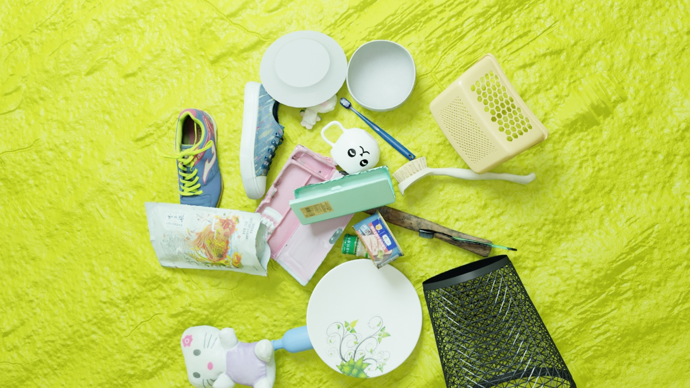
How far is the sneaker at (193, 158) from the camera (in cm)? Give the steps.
Edge pixels: (187, 108), (197, 206)
Real span parallel to the image plane ≈ 19.7 cm
Span in the image = √((197 - 187)² + (206 - 108)²) = 99 px
Focal length ≈ 490 px
Depth = focal length · real span / span in the image = 490 · 19.7 / 99 = 97.5 cm
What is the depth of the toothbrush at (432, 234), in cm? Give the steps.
Edge pixels: (418, 234), (516, 249)
Real span parallel to the image plane ≈ 19.0 cm
Span in the image = √((516 - 418)² + (249 - 234)²) = 99 px
Depth = focal length · real span / span in the image = 490 · 19.0 / 99 = 94.0 cm
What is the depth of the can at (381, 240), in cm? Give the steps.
Edge pixels: (364, 218), (390, 262)
Real span parallel to the image plane ≈ 9.6 cm
Span in the image = √((390 - 364)² + (262 - 218)²) = 51 px
Depth = focal length · real span / span in the image = 490 · 9.6 / 51 = 92.2 cm
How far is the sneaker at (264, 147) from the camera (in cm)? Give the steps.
Edge pixels: (262, 85), (254, 199)
Real span parallel to the image plane ≈ 22.6 cm
Span in the image = √((262 - 254)² + (199 - 85)²) = 114 px
Depth = focal length · real span / span in the image = 490 · 22.6 / 114 = 97.1 cm
